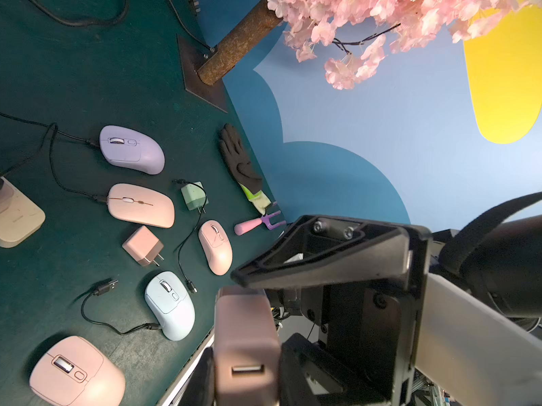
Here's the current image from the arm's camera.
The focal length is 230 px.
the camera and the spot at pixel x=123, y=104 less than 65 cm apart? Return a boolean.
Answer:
true
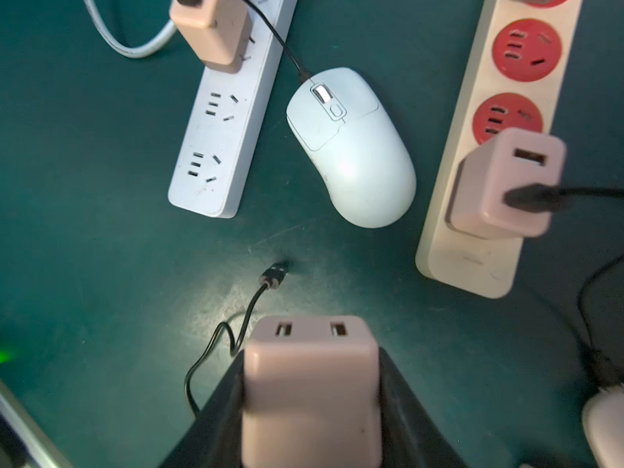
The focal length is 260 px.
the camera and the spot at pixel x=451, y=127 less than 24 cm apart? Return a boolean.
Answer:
true
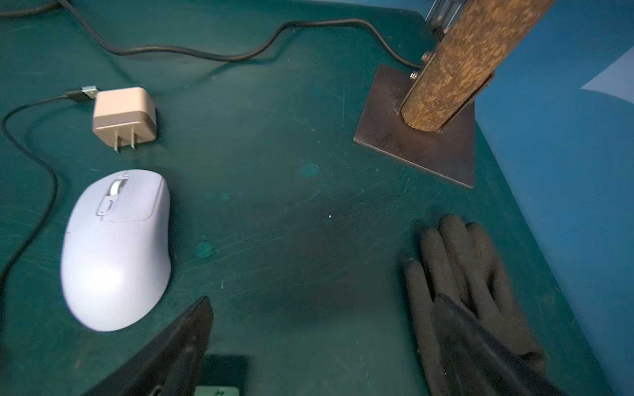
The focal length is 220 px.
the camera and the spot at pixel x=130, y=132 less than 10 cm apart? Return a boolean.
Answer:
false
